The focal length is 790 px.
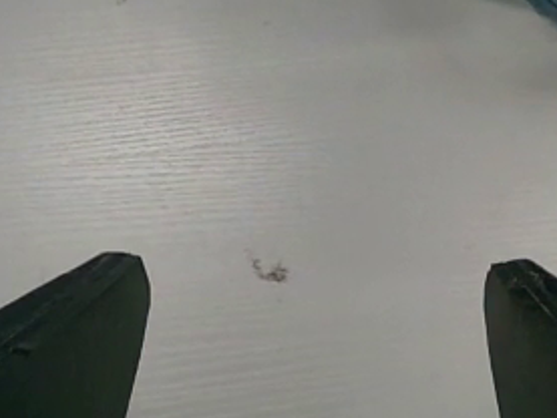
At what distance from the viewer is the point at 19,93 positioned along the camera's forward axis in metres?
0.40

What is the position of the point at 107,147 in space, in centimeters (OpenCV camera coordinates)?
(-8.3, -3.0, 39.0)

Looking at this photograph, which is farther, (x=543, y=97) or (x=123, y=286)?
(x=543, y=97)

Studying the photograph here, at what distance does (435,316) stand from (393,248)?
38mm

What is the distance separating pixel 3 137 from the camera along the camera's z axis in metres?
0.39

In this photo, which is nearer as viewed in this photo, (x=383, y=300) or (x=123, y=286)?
(x=123, y=286)

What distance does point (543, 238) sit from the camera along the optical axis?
384mm

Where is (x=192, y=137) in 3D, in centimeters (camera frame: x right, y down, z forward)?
(-4.2, -3.5, 39.2)

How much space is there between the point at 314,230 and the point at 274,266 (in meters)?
0.03

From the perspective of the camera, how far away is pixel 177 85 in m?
0.40

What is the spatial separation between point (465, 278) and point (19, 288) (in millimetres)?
211

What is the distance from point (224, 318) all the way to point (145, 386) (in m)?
0.05

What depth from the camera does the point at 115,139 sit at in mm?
391

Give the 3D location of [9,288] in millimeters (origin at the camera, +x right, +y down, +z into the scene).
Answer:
(-124, 37, 376)

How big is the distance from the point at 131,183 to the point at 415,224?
0.14m

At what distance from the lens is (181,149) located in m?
0.39

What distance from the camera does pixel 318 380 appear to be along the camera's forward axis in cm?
36.9

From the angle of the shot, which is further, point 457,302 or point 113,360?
point 457,302

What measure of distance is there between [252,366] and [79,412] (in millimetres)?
256

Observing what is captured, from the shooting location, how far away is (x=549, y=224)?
385 mm

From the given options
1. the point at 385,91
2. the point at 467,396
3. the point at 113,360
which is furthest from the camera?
the point at 385,91

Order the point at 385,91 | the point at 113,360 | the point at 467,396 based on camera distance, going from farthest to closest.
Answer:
1. the point at 385,91
2. the point at 467,396
3. the point at 113,360

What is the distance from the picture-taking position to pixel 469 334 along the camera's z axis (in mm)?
373
